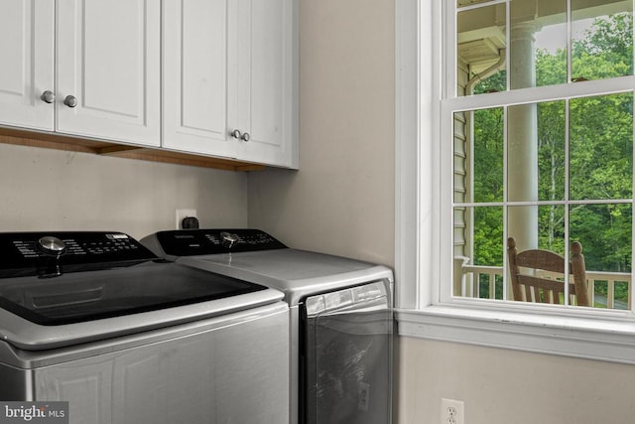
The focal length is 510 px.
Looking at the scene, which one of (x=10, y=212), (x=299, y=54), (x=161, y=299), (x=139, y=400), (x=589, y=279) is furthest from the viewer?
(x=299, y=54)

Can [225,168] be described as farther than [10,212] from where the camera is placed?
Yes

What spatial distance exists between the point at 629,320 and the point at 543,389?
1.19 feet

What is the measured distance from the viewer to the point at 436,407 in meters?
1.89

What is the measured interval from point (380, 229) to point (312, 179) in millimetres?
393

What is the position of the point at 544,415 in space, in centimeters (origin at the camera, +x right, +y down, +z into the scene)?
(76, 68, 170)

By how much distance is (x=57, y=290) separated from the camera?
1.11 meters

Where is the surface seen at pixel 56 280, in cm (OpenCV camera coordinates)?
(-61, 16, 119)

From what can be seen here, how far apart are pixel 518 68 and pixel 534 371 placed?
1.10 m

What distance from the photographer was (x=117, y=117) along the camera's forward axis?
4.83ft

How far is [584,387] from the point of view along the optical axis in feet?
5.37

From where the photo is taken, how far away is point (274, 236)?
2293mm

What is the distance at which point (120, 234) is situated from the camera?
1647mm

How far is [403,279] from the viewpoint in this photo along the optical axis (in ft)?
6.36

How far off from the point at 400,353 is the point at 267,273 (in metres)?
0.73

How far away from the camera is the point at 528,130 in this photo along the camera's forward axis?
189 centimetres

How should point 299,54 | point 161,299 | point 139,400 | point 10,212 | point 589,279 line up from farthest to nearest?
1. point 299,54
2. point 589,279
3. point 10,212
4. point 161,299
5. point 139,400

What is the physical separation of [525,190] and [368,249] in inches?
24.9

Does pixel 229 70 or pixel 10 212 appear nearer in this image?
pixel 10 212

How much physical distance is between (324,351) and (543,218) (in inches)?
38.1

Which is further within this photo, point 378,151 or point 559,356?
point 378,151

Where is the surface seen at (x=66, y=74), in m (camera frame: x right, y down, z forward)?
(-0.66, -0.36, 1.34)

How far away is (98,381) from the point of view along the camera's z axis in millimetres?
902
